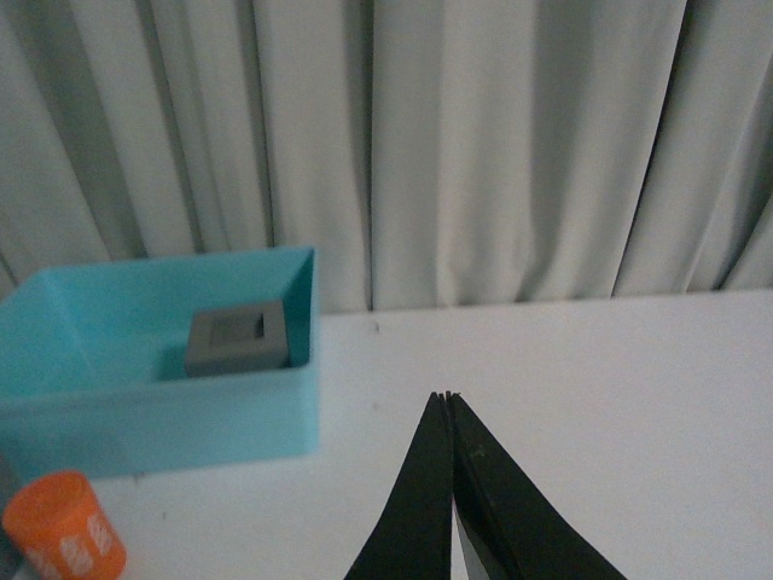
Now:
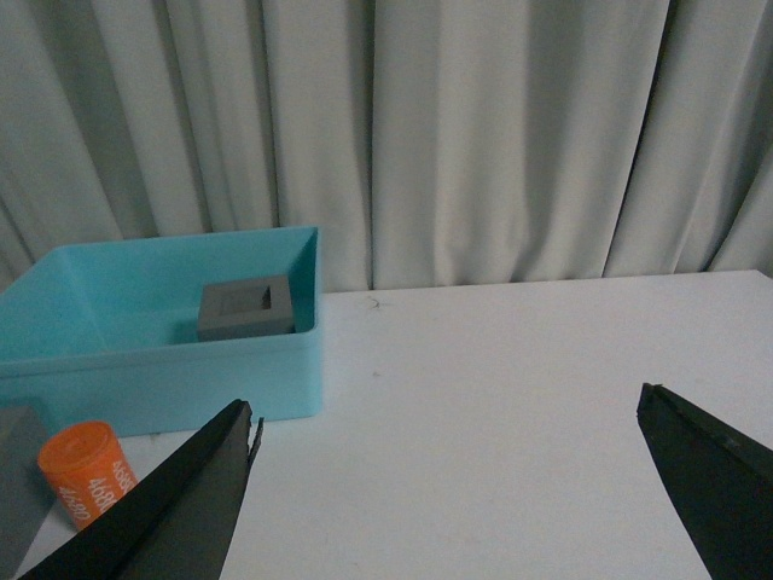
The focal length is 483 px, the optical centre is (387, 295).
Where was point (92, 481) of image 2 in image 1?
[63, 539]
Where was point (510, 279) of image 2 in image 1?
[515, 300]
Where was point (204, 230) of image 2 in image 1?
[194, 245]
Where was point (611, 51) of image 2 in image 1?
[623, 62]
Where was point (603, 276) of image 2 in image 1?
[612, 294]
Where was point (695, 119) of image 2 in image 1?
[710, 132]
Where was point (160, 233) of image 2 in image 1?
[147, 249]
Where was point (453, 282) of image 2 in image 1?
[456, 303]
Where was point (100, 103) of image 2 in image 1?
[84, 119]
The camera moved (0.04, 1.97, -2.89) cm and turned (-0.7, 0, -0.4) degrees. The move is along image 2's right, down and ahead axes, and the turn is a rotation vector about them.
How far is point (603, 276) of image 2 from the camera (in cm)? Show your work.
Same point in image 1: (612, 294)
Lens distortion: small
Without the rotation = (612, 294) rotated by (0.7, 0, 0.4) degrees = (612, 290)
Shift in y = 290 - 276 = 14 px
Pixels from centre = 290 - 295 = -5 px
Depth = (focal length × move down - pixels from centre × move ahead) / shift = (483 × 1.97 - (-5) × (-2.89)) / 14 = (951.51 - 14.45) / 14 = 937.06 / 14 = 66.9 cm
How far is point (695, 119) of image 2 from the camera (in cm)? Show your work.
Same point in image 1: (710, 132)
Lens distortion: small
Without the rotation = (710, 132) rotated by (0.7, 0, 0.4) degrees = (713, 128)
Shift in x = 713 - 695 = 18 px
Pixels from centre = 713 - 387 = 326 px
Depth = (focal length × move right - pixels from centre × move ahead) / shift = (483 × 0.04 - 326 × (-2.89)) / 18 = (19.32 - (-942.14)) / 18 = 961.46 / 18 = 53.4 cm
